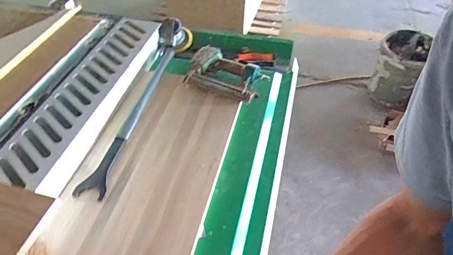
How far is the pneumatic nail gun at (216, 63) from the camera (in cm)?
98.3
